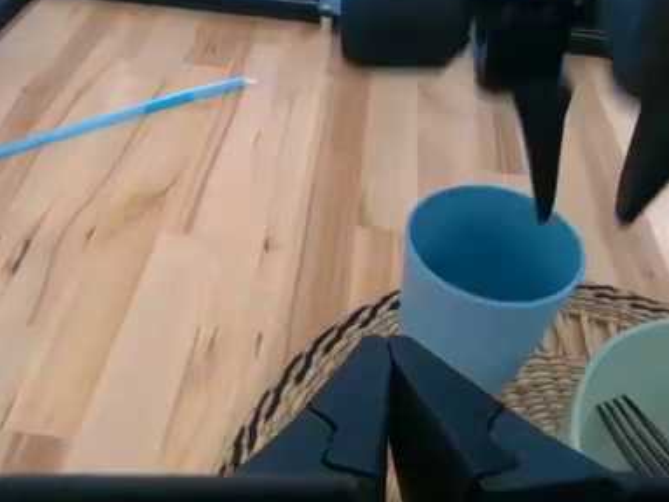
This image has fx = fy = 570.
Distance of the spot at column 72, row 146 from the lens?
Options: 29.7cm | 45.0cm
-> 45.0cm
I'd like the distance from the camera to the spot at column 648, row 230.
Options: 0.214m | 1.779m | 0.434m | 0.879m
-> 0.434m
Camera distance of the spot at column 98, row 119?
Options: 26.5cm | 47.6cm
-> 47.6cm
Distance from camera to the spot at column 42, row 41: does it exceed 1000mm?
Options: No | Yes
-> No
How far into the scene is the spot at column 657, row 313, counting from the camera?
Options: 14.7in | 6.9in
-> 14.7in
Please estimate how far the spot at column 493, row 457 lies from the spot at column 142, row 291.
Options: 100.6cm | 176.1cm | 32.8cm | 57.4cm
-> 32.8cm
